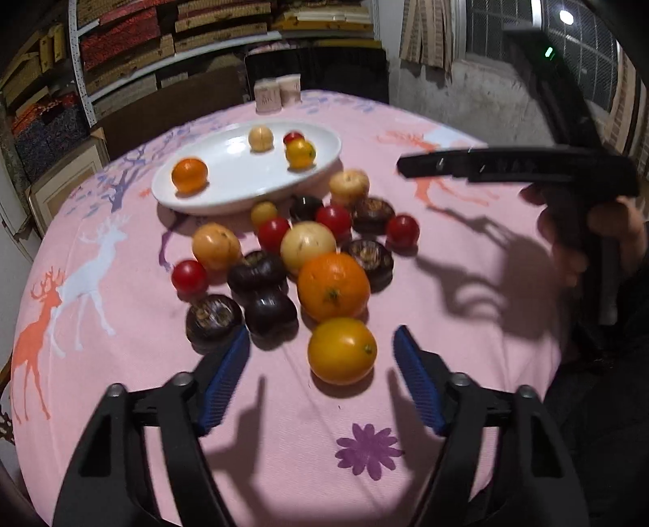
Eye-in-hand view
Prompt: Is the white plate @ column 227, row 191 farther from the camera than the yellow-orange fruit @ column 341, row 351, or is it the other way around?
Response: Farther: the white plate

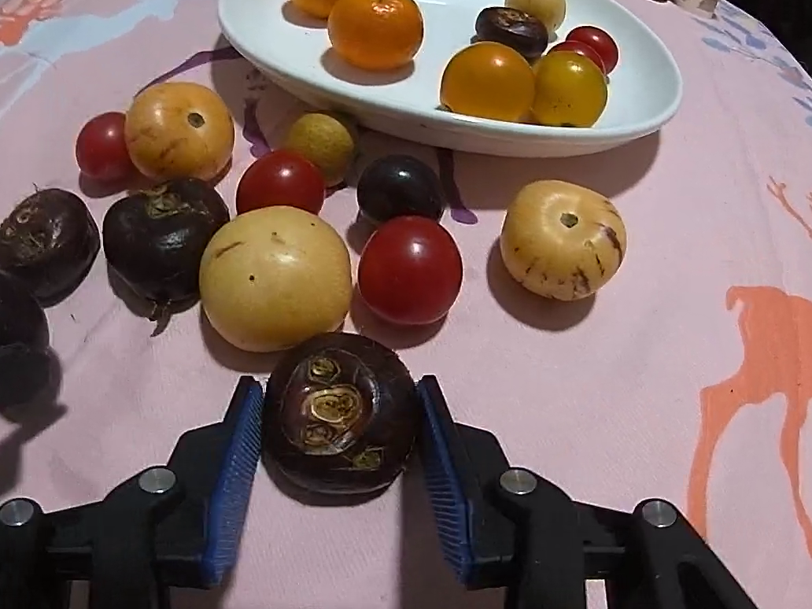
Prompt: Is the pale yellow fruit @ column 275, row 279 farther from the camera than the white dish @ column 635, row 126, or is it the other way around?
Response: Farther: the white dish

